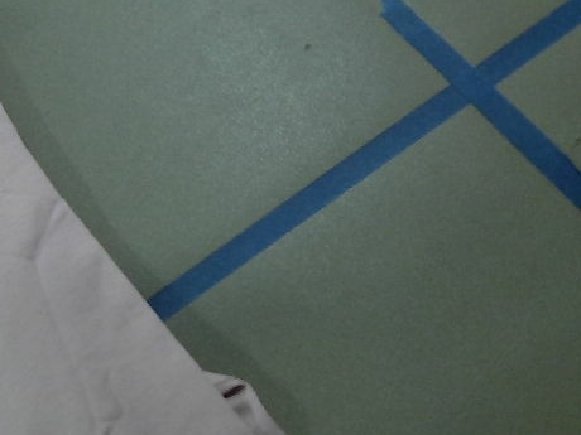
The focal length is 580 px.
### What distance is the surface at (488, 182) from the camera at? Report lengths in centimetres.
19.2 cm

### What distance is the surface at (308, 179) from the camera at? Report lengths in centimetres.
20.3 cm

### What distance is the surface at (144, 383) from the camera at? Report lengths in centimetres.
18.4 cm

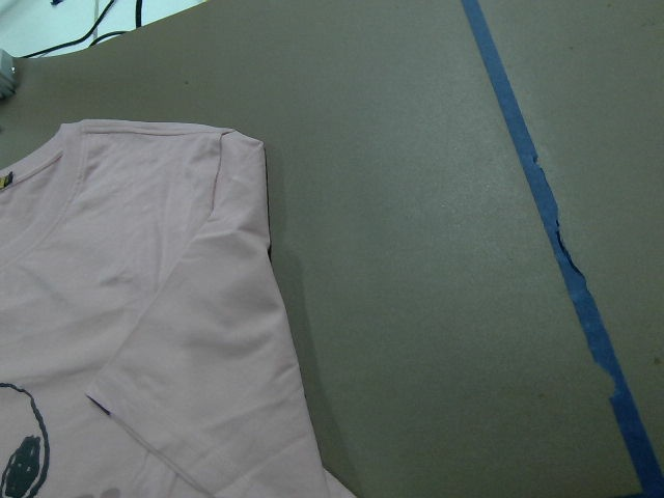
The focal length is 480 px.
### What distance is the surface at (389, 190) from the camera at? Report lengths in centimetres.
29.4 cm

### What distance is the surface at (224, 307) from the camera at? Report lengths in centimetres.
28.9 cm

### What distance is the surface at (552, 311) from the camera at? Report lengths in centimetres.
24.6 cm

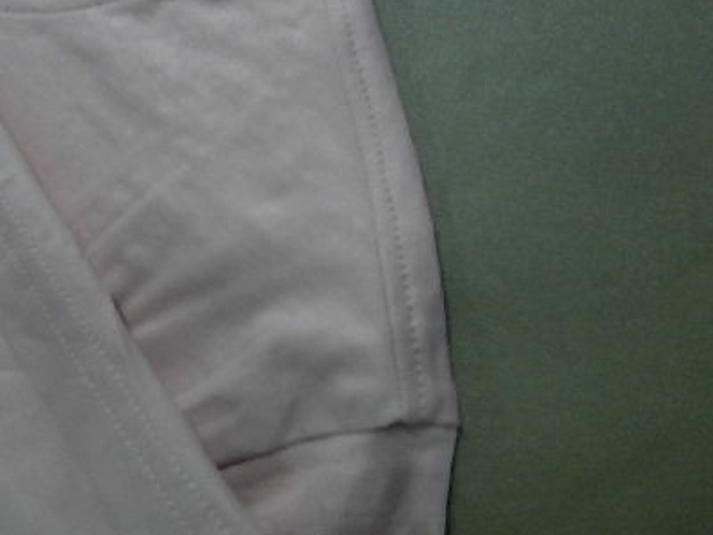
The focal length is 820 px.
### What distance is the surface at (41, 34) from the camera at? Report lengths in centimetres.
20.7 cm

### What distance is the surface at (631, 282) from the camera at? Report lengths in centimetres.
16.7 cm

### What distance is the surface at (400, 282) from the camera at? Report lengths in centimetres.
17.7 cm

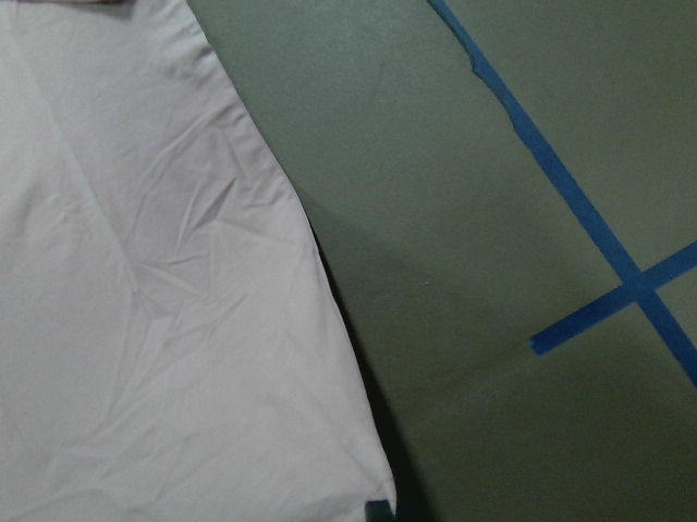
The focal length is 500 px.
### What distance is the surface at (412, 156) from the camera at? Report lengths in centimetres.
28.0 cm

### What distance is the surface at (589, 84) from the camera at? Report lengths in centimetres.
26.3 cm

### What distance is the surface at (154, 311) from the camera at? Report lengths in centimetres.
30.2 cm

